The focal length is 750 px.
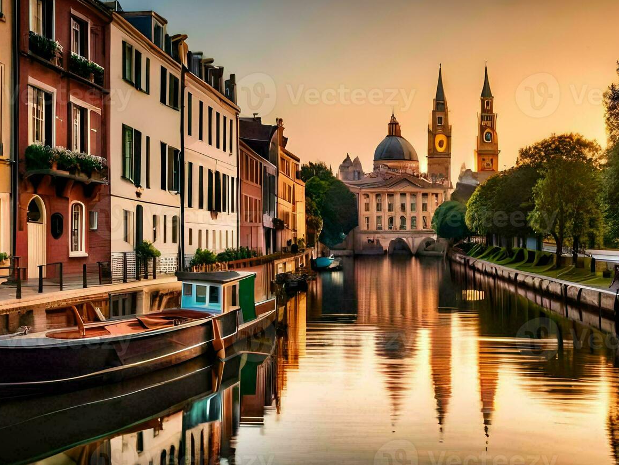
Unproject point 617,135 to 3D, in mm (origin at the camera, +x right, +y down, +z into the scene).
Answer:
(14118, -4430, 34838)

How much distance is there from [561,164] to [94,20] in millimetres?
35826

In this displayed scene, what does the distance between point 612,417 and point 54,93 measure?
724 inches

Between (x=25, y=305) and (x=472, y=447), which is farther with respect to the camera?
(x=25, y=305)

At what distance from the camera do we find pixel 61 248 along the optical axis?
24369 millimetres

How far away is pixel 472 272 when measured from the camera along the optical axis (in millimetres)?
76419

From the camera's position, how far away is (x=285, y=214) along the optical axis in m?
73.0

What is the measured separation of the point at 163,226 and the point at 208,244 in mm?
7694

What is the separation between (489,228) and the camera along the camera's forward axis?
7371 centimetres

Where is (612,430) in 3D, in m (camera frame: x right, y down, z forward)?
(5.53, 3.61, 13.83)

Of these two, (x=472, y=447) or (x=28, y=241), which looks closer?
(x=472, y=447)

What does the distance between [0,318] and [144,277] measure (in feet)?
41.1

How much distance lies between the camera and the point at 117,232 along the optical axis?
92.1 feet

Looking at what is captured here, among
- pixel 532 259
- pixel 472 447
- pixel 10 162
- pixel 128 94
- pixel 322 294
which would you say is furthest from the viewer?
pixel 532 259

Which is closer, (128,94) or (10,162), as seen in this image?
(10,162)

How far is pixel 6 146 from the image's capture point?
2110cm

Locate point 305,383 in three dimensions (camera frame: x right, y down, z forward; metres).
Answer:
(-0.09, 3.71, 18.43)

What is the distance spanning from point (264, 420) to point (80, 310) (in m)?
6.61

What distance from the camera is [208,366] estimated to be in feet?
65.3

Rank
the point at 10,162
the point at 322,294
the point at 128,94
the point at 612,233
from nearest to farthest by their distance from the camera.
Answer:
the point at 10,162 → the point at 128,94 → the point at 612,233 → the point at 322,294

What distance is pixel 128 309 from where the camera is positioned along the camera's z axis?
22.8 meters

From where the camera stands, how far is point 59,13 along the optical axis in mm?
24216

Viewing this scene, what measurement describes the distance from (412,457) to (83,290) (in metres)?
12.0
